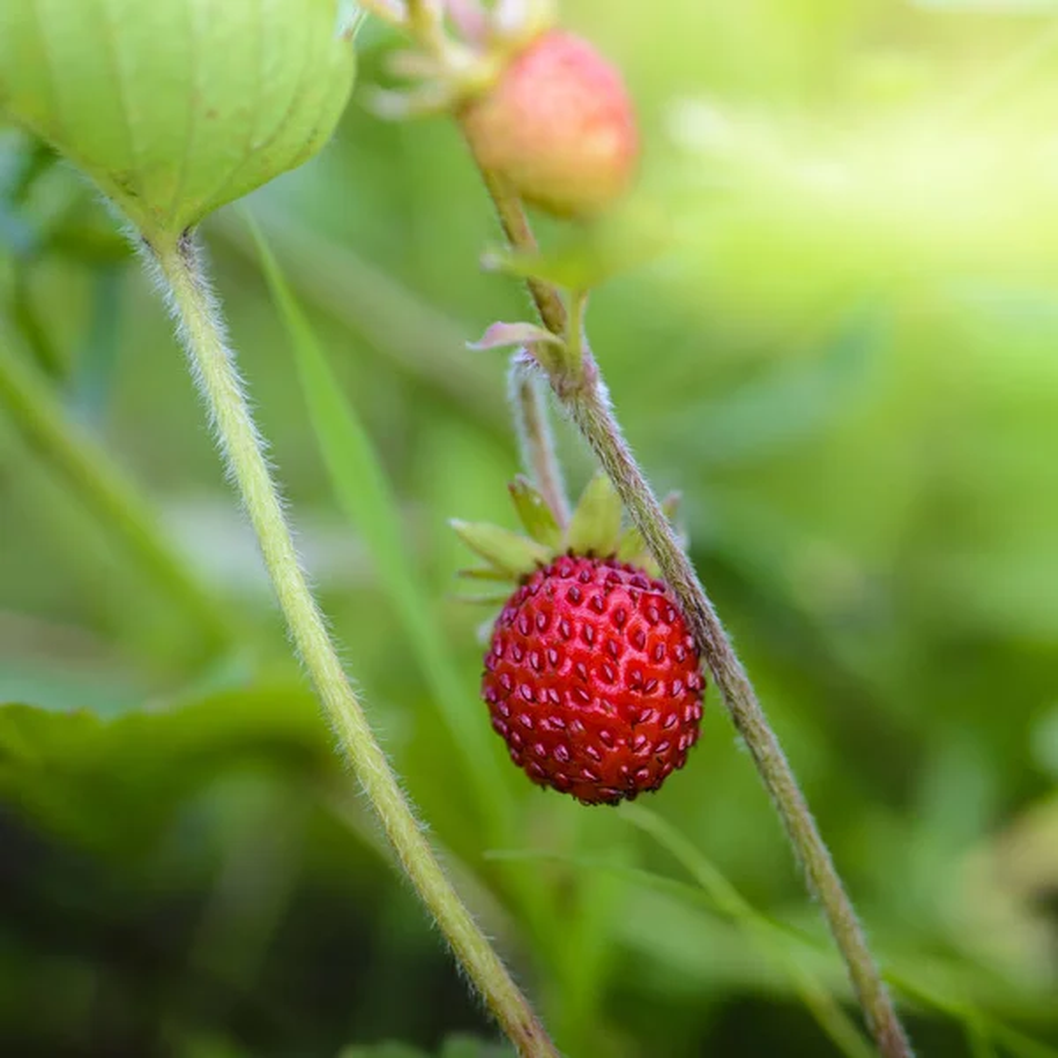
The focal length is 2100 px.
Query: how far away is the hairy stem at x=538, y=439 from the wild strawberry fruit at x=588, y=655
Result: around 13 millimeters
Query: Depth of the wild strawberry fruit at x=588, y=655 from the viewer?
Result: around 106 millimeters
Query: how far away is point x=1035, y=196 from the unripe pink strawberry at x=558, y=127
Result: around 58 millimeters
Query: Is the separation between the unripe pink strawberry at x=558, y=127 and the camera under 80 millimeters? Reply YES or NO.
Result: NO
Query: what is distance of the green sepal at x=503, y=547 to the camera
Result: around 112 millimeters
